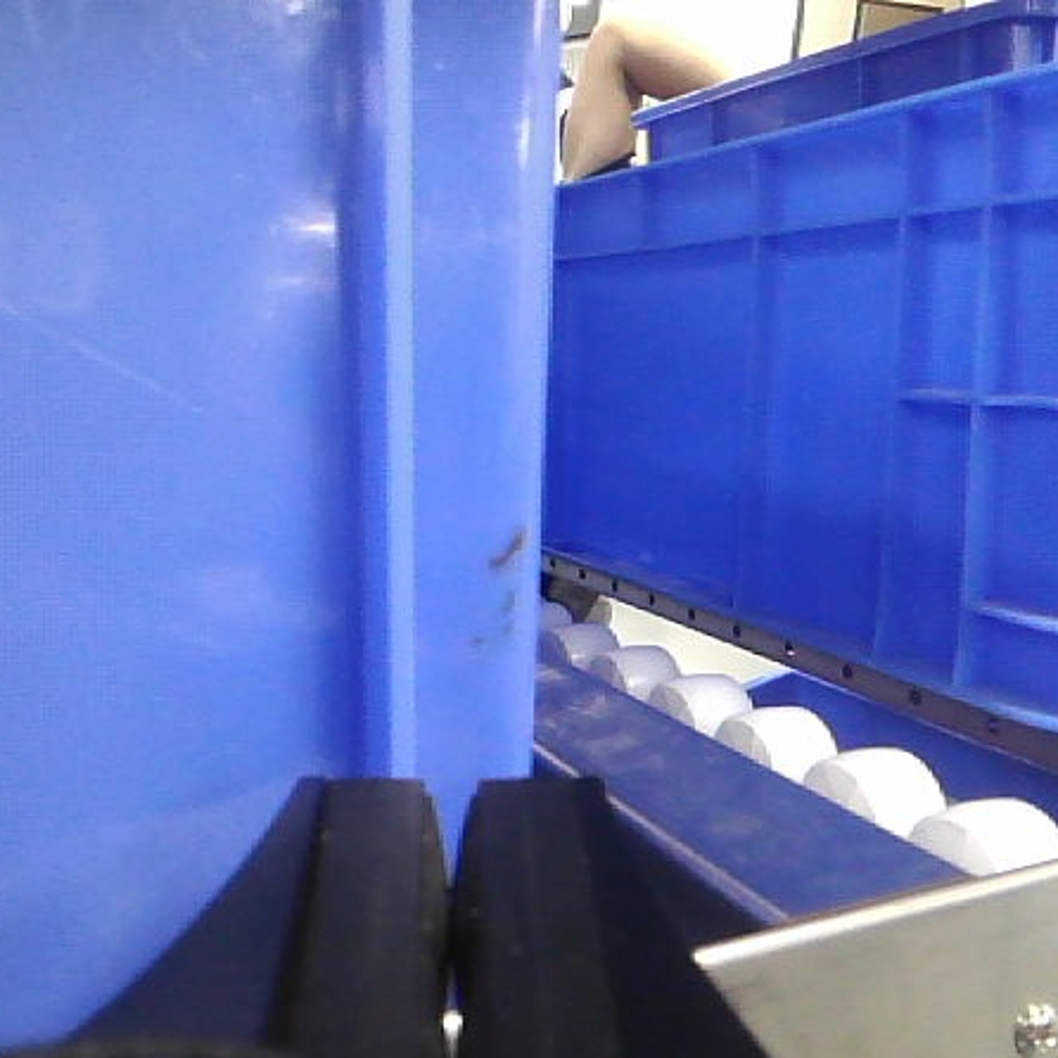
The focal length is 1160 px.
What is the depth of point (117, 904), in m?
0.204
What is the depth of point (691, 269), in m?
0.424
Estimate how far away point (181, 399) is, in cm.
18.0
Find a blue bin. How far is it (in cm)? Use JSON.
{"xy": [881, 397], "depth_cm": 34.0}
